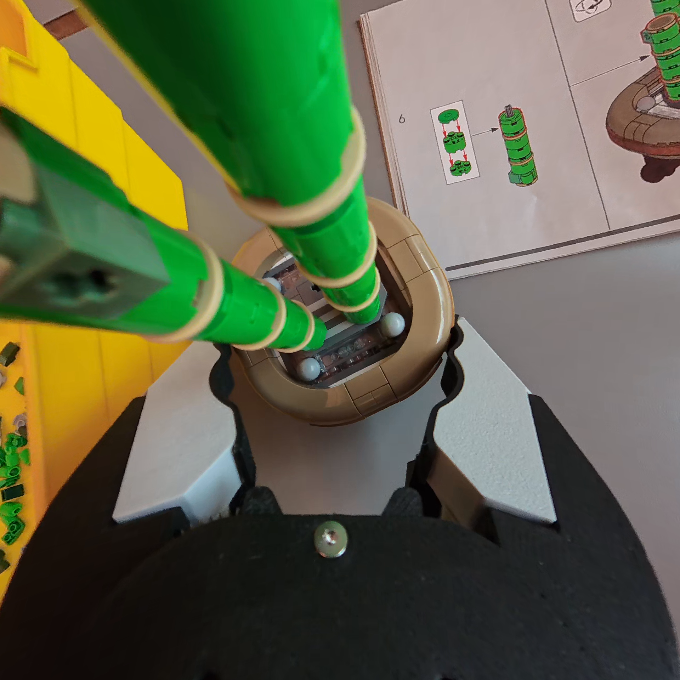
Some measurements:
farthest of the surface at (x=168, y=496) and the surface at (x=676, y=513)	the surface at (x=676, y=513)
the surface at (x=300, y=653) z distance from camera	3.9 cm
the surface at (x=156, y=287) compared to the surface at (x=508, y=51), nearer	the surface at (x=156, y=287)
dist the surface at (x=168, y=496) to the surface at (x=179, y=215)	18.1 cm
